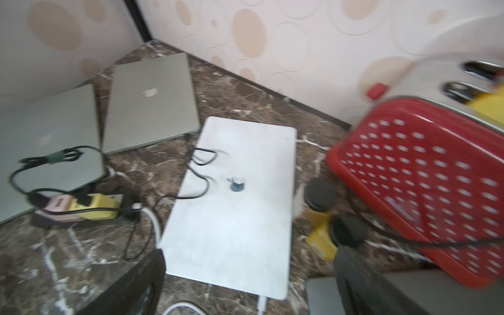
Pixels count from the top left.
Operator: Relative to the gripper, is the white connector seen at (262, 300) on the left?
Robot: Nope.
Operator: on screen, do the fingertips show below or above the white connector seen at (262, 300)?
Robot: Above.
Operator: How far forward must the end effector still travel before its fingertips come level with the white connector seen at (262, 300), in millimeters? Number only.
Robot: 83
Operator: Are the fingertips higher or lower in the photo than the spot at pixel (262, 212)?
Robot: Lower.
